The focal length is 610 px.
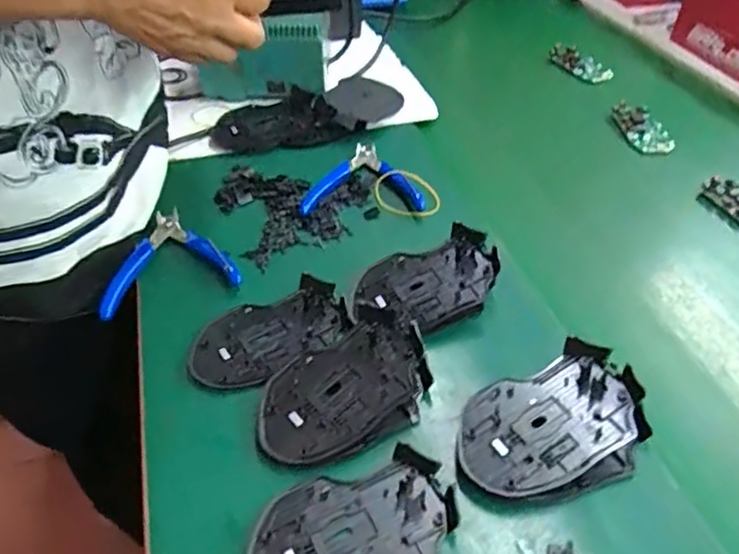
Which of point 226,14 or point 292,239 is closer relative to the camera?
point 226,14

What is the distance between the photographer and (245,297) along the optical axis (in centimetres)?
47.5

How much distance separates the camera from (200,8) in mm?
374

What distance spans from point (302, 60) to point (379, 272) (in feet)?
1.074

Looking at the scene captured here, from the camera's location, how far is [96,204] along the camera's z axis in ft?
1.607

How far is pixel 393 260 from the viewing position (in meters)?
0.472

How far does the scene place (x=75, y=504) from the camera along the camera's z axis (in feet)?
4.168

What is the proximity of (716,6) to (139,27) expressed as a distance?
0.759 meters

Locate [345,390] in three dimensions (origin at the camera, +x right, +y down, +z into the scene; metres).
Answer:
(-0.015, 0.072, 0.387)

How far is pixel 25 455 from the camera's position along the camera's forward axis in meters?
1.223

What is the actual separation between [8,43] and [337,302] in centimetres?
27.1

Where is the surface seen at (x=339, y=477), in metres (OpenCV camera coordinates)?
(-0.018, 0.118, 0.359)

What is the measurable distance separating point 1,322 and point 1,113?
8.09 inches

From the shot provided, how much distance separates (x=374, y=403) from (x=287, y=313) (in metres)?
0.116

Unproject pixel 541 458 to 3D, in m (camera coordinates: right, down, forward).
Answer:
(0.099, 0.104, 0.350)

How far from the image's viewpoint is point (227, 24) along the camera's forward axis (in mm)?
397

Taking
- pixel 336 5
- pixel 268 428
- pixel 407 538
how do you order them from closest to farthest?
pixel 407 538
pixel 268 428
pixel 336 5

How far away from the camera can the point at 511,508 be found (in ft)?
1.132

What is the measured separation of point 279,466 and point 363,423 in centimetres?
5.6

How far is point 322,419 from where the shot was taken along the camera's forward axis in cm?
37.9

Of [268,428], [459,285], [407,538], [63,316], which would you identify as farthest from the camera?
[63,316]

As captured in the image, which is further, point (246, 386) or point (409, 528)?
point (246, 386)
